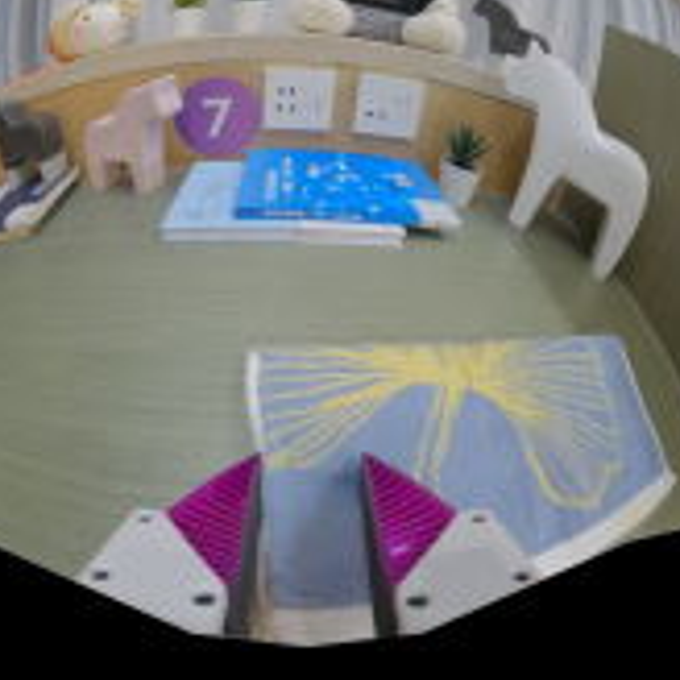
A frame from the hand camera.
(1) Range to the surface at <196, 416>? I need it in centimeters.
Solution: Around 21.3cm
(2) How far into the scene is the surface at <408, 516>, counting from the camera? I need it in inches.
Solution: Around 4.3in
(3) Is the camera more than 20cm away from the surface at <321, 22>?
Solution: Yes
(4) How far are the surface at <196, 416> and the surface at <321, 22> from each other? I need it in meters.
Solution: Around 0.486m
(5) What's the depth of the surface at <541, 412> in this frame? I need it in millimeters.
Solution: Around 231mm
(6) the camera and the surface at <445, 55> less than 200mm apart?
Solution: No
